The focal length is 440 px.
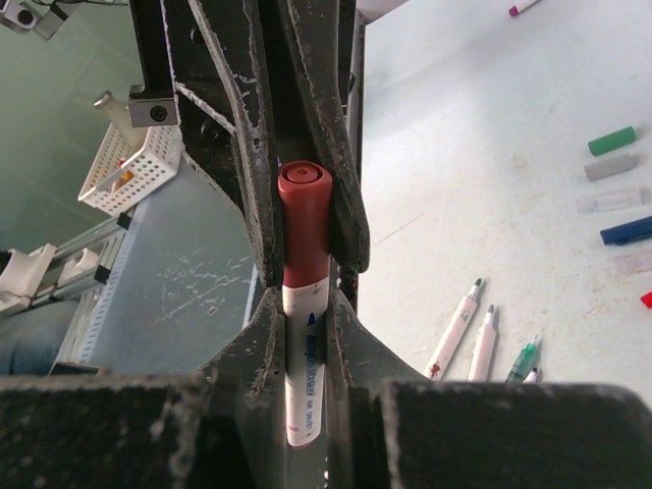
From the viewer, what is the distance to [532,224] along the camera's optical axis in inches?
14.26

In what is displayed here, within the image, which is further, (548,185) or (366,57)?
(366,57)

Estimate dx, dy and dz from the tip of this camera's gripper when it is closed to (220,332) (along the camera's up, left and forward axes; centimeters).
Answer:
(-8.6, 11.9, 36.6)

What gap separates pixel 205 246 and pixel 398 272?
0.333 m

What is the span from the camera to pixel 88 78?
1.396 m

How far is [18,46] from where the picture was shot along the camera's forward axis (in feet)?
4.189

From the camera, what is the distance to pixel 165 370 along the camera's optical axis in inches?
21.23

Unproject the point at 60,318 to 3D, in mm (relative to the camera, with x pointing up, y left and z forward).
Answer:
(-140, 504, 807)

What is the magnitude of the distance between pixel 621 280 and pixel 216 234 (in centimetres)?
49.4

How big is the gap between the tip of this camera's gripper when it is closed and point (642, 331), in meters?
0.246

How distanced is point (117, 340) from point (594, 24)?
709mm

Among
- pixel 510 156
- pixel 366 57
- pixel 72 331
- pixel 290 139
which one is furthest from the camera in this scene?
pixel 72 331

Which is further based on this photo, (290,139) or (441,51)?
(441,51)

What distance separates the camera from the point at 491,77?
478 mm

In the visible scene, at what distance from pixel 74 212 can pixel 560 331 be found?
1.822m

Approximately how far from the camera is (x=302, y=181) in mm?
95

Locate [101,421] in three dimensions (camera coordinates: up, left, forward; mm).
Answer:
(-13, 17, 32)

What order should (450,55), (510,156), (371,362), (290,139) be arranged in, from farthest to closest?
(450,55)
(510,156)
(290,139)
(371,362)

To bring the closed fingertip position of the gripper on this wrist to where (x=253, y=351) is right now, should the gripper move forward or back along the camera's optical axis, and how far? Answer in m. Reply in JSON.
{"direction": "back", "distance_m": 0.059}

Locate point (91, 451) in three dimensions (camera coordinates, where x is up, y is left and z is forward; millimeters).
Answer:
(-15, 17, 31)

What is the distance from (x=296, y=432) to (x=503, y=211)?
0.313 meters

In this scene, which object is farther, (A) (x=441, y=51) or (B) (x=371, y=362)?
(A) (x=441, y=51)

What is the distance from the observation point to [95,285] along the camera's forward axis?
2.594 feet

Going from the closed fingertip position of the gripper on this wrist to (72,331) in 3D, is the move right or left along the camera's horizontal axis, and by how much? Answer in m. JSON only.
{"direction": "left", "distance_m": 0.441}

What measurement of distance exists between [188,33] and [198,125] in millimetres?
27

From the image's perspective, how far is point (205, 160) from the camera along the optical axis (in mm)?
138

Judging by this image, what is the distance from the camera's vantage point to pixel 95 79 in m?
1.406
